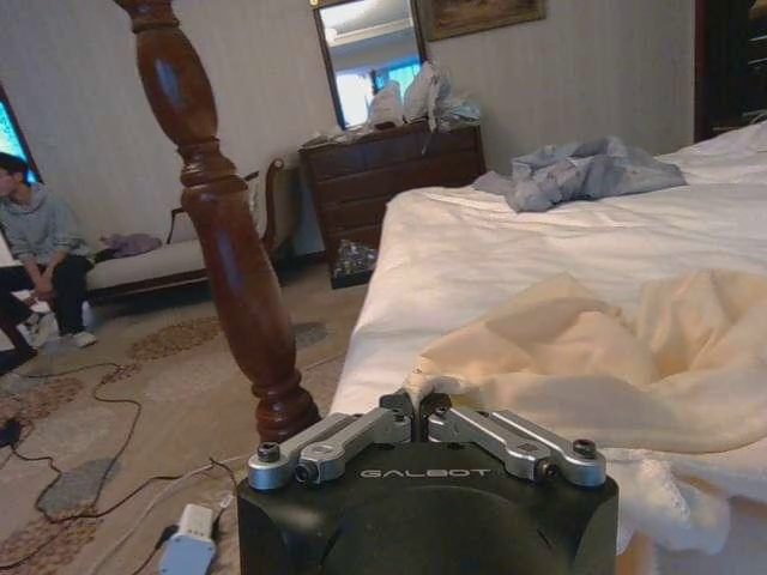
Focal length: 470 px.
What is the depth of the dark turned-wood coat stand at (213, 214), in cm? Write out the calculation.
True span ~ 7.4 cm
Endpoints: (192, 222), (246, 204)
Span in the image = sqrt((246 - 192)**2 + (222 - 204)**2) = 57 px
Distance from the camera = focal length * true span / span in the image = 470 * 7.4 / 57 = 61.0 cm
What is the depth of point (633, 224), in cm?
79.0
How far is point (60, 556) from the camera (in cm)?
122.5
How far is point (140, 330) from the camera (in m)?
3.033
